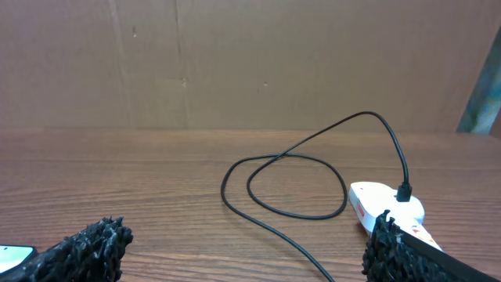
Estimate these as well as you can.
Am I, at my fingertips, closer than 30 inches to the phone located at 16,254? Reply YES or NO.
Answer: YES
